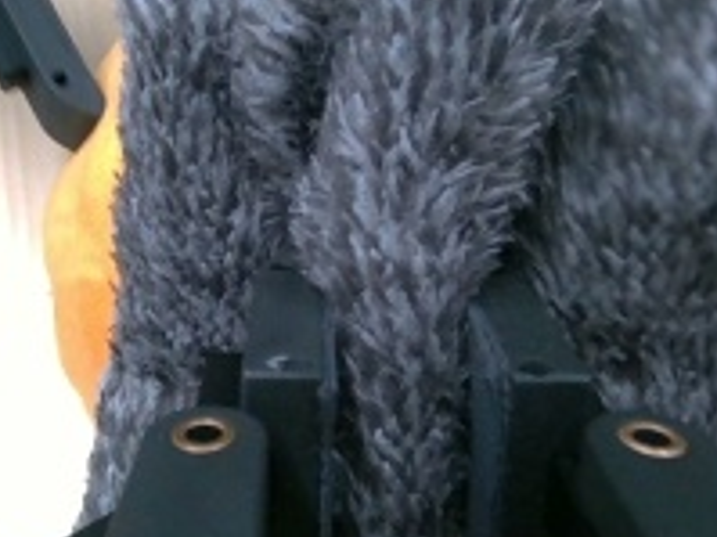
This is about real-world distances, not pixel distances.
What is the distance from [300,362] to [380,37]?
3.4 centimetres

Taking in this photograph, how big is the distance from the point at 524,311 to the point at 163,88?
4.7 centimetres

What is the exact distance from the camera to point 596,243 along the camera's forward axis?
92mm

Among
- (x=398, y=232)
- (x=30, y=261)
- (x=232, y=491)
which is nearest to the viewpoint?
(x=232, y=491)

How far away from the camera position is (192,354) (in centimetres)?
9.6

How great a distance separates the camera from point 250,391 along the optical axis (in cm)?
7.4

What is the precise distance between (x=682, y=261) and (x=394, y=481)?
41mm

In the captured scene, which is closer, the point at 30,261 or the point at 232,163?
the point at 232,163

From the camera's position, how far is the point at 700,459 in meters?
0.07

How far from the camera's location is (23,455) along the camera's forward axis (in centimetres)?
20.9

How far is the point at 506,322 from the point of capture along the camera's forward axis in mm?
83

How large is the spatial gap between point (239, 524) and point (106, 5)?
1.048 feet

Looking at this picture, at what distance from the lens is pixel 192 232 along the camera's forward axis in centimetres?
9.2

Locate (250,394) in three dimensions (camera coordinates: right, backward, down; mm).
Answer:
(-10, -74, 12)

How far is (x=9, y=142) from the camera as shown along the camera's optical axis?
27.9 centimetres

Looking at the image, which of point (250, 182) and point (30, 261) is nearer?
point (250, 182)

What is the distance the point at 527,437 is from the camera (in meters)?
0.08

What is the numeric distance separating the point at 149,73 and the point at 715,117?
0.06 meters

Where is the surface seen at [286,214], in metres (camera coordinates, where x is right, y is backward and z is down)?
(-0.009, -0.092, -0.006)

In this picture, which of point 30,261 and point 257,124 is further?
point 30,261

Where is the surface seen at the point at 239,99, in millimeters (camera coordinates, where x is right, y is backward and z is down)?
(-13, -87, -19)

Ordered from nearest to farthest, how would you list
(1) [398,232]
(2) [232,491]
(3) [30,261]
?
(2) [232,491]
(1) [398,232]
(3) [30,261]

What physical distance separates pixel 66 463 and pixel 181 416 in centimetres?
15.6
